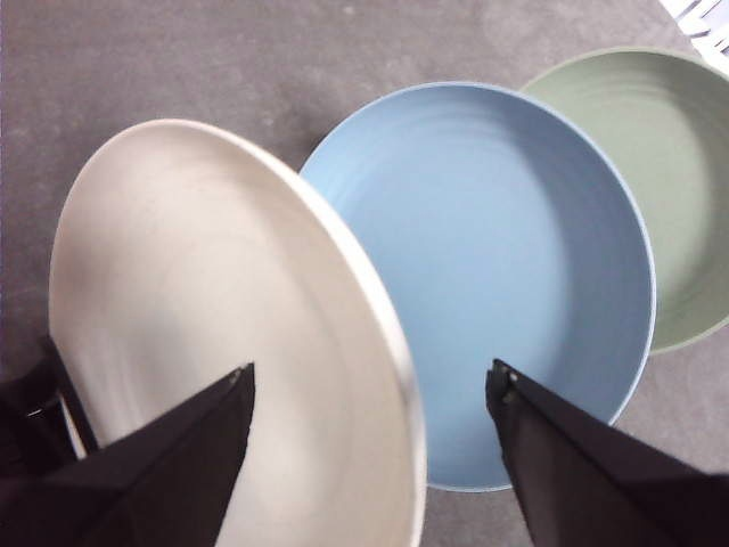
**depth from camera for the yellow plate at 195,296
Report lengths in meters. Answer in JSON.**
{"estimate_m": 0.213}

**How distant is the blue plate at 501,252 from the yellow plate at 195,296, in meters? Answer in JSON.**
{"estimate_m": 0.146}

**Figure out whether point 589,491 or point 702,165 is nearer the camera. Answer in JSON.**
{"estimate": "point 589,491"}

**Relative to the camera, is point 187,277 nearer than the blue plate at 501,252? Answer in JSON.**
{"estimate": true}

**What's the depth to point 35,233, in meters? Answer in JSON.**
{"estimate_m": 0.301}

**Point 459,275 nearer to the lens than point 398,342? Answer in JSON.**
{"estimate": false}

